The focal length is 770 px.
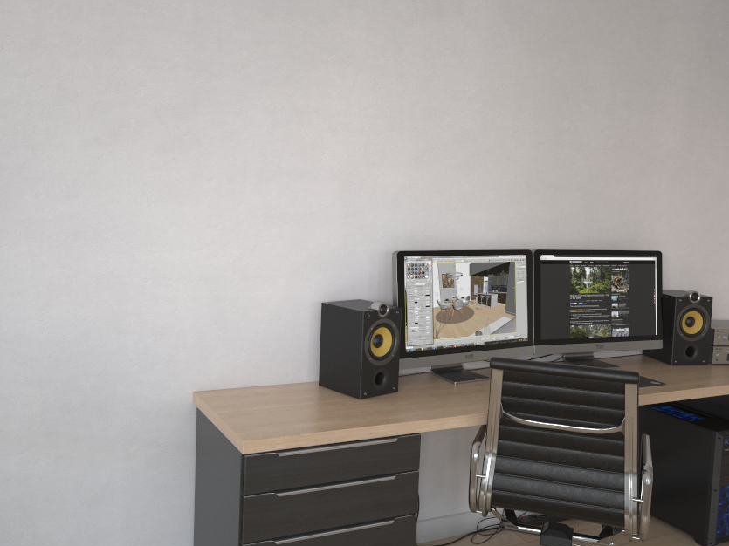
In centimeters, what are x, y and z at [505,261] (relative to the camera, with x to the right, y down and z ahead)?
(60, -5, 330)

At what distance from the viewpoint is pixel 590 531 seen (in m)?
3.57

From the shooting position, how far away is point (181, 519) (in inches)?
114

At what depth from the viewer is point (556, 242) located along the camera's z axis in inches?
140

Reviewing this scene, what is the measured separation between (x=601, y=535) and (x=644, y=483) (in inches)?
14.8

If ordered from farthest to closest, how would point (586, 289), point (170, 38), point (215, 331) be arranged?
point (586, 289) → point (215, 331) → point (170, 38)

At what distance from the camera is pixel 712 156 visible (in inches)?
156

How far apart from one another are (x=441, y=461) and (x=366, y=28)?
1858 millimetres

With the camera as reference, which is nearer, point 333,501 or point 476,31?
point 333,501

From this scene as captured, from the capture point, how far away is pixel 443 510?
3441 millimetres

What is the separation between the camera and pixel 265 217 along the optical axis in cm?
291

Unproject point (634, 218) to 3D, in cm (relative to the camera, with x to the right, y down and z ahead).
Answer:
(131, -27, 376)

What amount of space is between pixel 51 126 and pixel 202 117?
0.51 metres

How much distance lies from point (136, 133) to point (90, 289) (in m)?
0.56

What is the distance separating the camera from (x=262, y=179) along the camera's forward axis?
9.49 feet

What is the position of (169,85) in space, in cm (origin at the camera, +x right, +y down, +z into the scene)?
(-68, -66, 270)

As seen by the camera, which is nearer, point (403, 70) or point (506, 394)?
point (506, 394)

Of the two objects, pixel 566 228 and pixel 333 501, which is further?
pixel 566 228

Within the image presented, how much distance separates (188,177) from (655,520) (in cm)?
270

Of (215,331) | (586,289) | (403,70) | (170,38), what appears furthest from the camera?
(586,289)

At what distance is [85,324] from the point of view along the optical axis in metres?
2.66

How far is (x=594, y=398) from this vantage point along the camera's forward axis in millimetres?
2484

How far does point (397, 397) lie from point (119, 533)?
1.11 meters
